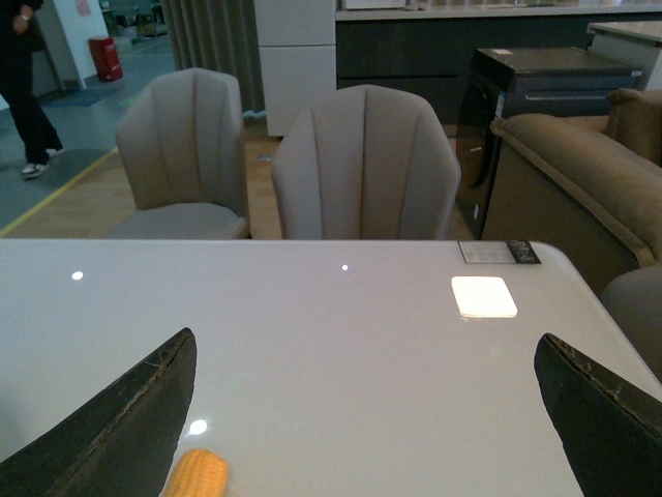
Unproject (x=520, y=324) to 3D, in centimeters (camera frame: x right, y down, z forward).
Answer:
(28.8, 10.8, 62.4)

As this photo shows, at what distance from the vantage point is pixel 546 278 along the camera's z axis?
28.36 inches

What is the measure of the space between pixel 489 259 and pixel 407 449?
43.5cm

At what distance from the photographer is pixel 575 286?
69.9 cm

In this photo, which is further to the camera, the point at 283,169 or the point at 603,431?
the point at 283,169

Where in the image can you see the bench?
(340, 351)

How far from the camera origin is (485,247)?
808 mm

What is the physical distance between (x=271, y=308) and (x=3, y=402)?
362 mm

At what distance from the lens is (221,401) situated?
0.504 meters

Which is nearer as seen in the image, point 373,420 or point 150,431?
point 150,431

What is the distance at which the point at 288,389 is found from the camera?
52.3cm

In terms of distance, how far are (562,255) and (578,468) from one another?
796 mm

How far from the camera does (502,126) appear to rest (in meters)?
1.704

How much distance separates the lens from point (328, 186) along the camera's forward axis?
103.1 centimetres

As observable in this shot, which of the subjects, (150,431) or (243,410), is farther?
(243,410)

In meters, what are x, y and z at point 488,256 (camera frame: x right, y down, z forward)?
(0.299, 0.005, 0.780)

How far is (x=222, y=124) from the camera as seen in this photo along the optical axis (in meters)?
1.237

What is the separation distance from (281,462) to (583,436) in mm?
410
